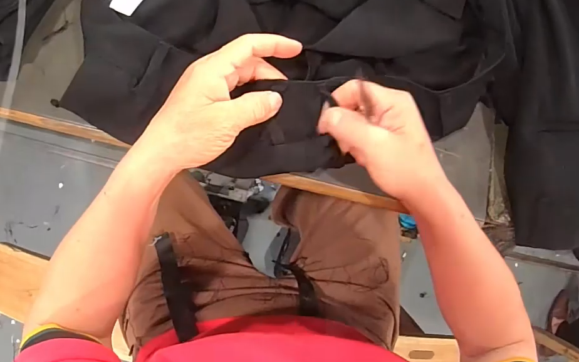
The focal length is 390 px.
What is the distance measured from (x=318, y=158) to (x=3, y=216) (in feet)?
3.866

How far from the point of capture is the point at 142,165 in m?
0.251

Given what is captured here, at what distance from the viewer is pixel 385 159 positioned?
10.68 inches

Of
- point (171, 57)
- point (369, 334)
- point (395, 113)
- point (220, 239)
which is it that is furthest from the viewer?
point (220, 239)

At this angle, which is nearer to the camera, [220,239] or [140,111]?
[140,111]

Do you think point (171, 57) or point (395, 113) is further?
point (171, 57)

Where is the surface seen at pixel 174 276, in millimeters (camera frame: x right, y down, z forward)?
(-142, 124, 464)

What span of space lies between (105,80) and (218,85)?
0.105 meters

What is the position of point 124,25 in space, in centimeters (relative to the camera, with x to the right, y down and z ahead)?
(-12.9, -12.8, 27.3)

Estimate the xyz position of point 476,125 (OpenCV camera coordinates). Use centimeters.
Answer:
(20.4, -5.3, 37.2)

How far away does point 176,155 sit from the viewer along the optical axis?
9.93 inches

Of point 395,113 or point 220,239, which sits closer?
point 395,113

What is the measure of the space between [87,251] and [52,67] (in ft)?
0.611

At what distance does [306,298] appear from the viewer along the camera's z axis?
44.4cm

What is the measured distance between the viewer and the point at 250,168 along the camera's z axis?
0.977 feet

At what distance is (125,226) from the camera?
267 millimetres

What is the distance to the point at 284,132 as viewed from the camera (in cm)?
28.6

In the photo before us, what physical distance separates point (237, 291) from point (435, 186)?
0.290m

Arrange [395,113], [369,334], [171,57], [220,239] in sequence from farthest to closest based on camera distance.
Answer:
[220,239], [369,334], [171,57], [395,113]

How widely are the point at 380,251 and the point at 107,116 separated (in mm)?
406

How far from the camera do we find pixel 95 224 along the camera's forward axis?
0.850 ft

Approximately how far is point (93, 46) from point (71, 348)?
0.809ft

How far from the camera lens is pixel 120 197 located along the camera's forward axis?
0.255m
